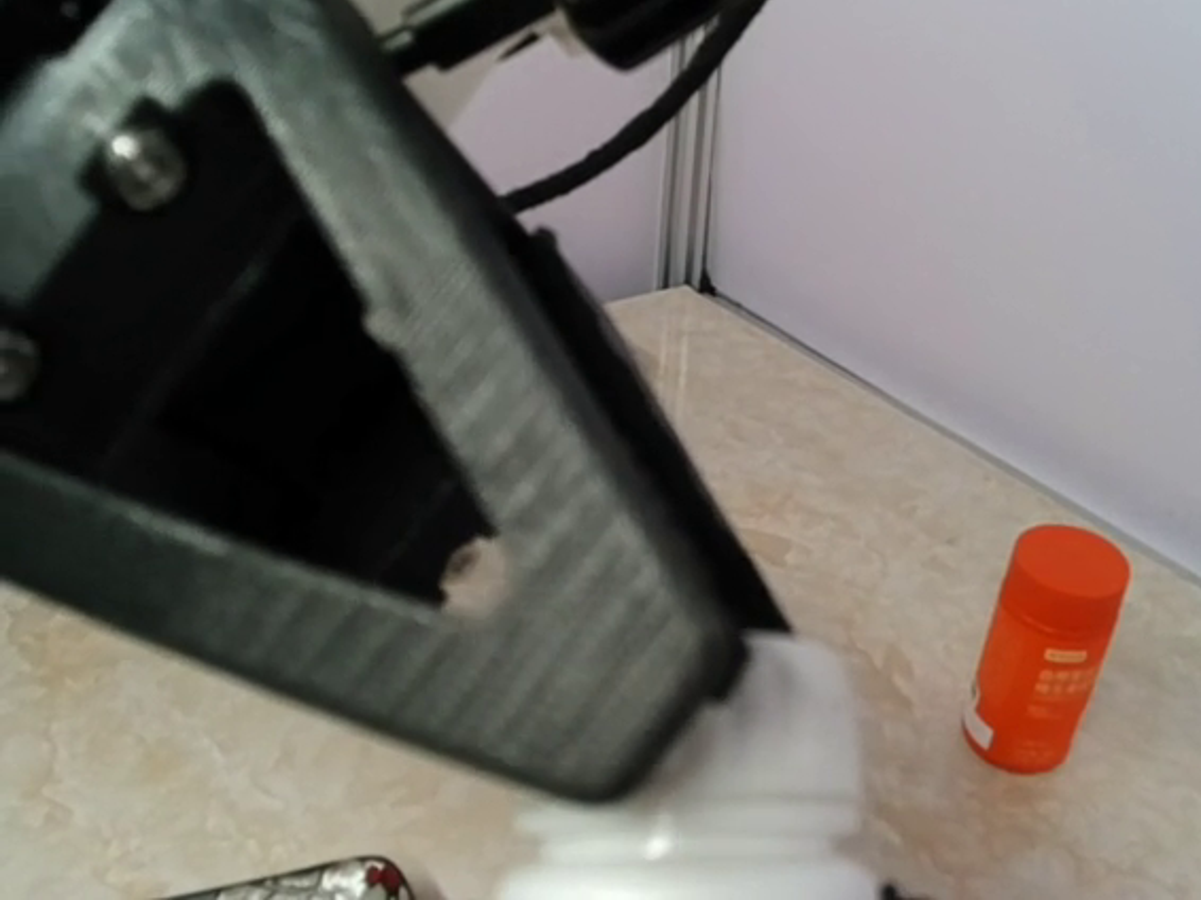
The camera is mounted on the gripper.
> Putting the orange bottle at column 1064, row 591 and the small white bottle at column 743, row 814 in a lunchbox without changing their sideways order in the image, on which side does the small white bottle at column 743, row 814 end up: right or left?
left
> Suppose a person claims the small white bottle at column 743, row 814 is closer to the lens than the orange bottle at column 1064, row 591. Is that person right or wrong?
right
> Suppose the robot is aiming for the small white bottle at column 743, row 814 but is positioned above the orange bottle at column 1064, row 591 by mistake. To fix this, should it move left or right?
left
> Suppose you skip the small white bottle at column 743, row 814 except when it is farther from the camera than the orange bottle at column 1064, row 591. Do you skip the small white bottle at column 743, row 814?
yes
